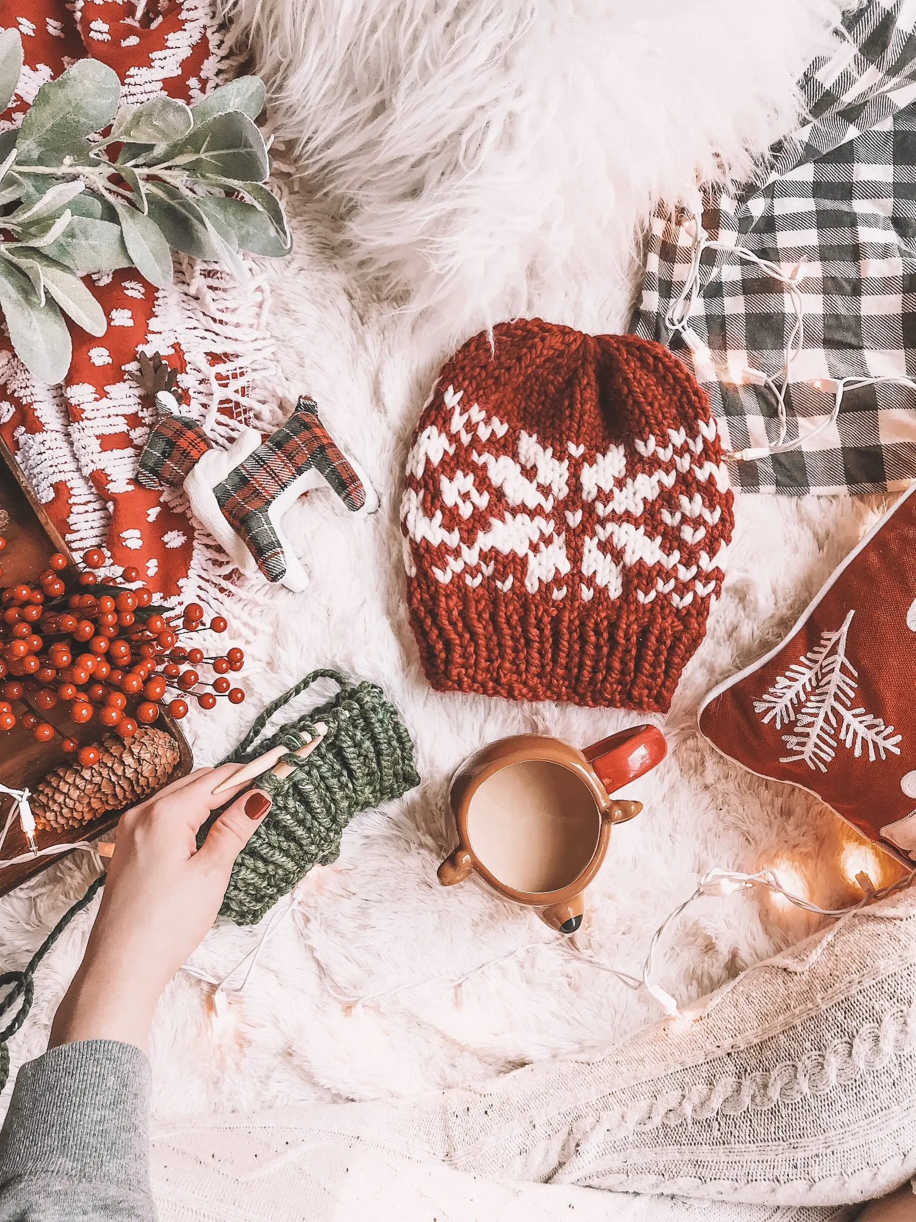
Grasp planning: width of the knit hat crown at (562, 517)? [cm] 20.6 centimeters.
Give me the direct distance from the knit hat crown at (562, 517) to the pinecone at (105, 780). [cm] 31.2 centimeters.
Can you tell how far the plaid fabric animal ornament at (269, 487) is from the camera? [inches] 24.4 inches.
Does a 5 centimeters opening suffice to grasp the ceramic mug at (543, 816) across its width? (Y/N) N.
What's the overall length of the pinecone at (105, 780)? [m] 0.089 meters.
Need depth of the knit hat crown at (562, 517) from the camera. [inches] 25.7 inches.
